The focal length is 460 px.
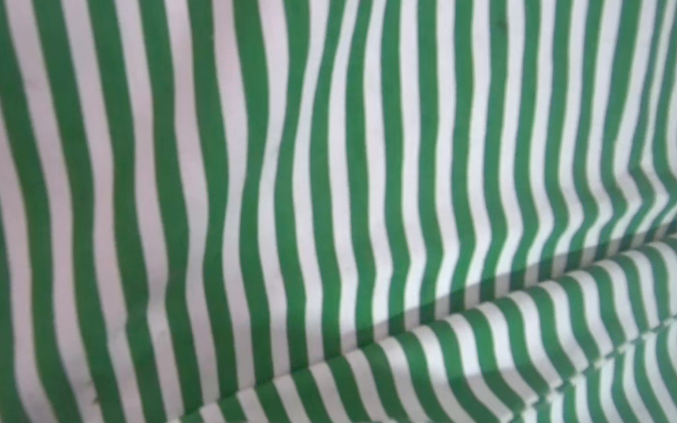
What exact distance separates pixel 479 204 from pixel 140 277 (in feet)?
0.314

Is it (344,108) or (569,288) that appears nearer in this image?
(344,108)

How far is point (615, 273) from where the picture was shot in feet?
0.540

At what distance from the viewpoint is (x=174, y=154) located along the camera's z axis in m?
0.105

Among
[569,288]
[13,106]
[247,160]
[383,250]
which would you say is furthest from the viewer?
[569,288]

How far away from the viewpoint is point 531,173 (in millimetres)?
146

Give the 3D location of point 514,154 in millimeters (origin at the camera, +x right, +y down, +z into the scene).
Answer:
(47, -15, 143)

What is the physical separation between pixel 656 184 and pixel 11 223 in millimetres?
182

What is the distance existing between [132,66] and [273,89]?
0.033 m

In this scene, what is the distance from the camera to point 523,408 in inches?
6.40

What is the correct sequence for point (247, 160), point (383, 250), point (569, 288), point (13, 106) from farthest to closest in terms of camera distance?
point (569, 288), point (383, 250), point (247, 160), point (13, 106)

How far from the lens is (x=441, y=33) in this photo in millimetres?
126

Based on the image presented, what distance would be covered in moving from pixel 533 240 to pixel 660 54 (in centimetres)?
5.9

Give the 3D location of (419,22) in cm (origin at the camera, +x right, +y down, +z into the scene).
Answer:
(1.9, -4.4, 12.3)

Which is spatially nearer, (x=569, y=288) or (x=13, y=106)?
(x=13, y=106)

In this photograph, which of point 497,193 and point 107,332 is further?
point 497,193

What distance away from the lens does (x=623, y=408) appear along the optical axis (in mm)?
183

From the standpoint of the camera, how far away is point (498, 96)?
5.36 inches

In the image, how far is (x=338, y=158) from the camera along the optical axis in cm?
12.3

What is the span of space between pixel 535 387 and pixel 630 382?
0.042m

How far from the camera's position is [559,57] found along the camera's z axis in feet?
0.460

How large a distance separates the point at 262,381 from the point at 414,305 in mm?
49

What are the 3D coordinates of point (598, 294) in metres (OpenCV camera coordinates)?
(0.078, 0.024, 0.163)
